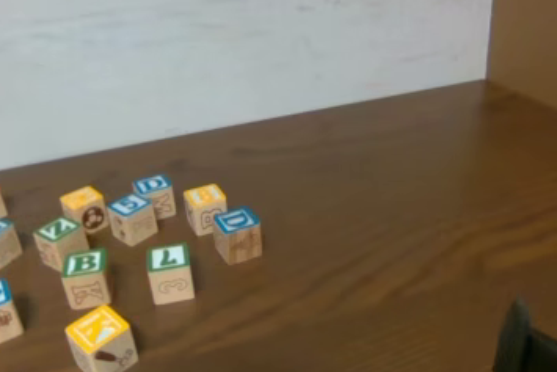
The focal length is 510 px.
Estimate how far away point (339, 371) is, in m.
0.302
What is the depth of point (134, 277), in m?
0.398
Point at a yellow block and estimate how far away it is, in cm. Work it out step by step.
Pixel: (102, 324)
Opposite edges: (76, 342), (116, 315)
Size in the image = sqrt((116 - 76)^2 + (342 - 315)^2) = 48 px
Real size ≈ 2.8 cm
Depth = focal length * real size / size in the image = 510 * 2.8 / 48 = 29.8 cm
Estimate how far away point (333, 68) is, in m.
0.657
